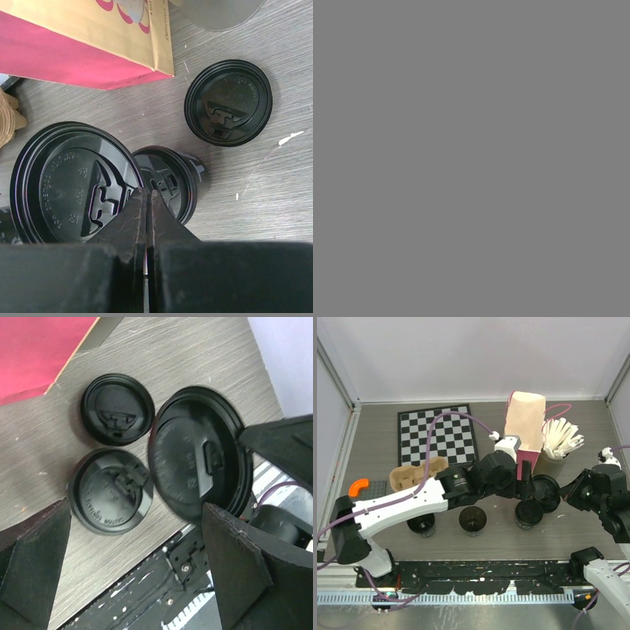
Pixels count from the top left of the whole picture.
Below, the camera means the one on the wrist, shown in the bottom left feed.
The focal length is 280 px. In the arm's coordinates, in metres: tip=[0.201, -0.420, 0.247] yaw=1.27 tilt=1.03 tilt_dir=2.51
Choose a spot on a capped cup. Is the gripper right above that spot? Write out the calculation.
Capped cup: at (111, 492)
Spot straight below the gripper: (49, 501)
Offset right in the image: about 0.039 m
Offset up in the image: about 0.011 m
Image right, in the arm's axes = (cos(yaw), sin(yaw)) = (cos(1.27), sin(1.27)) = (0.296, 0.955)
Image up, in the arm's axes = (-sin(yaw), cos(yaw)) = (-0.955, 0.296)
Move = offset right * image right + offset up * image up = 0.039 * (0.296, 0.955) + 0.011 * (-0.955, 0.296) = (0.001, 0.041) m
New position = tip + move = (0.201, -0.420) + (0.001, 0.041) = (0.202, -0.379) m
Distance to move = sqrt(0.001^2 + 0.041^2) = 0.041 m
Lined up (within 0.02 m)? 0.041 >= 0.02, so no
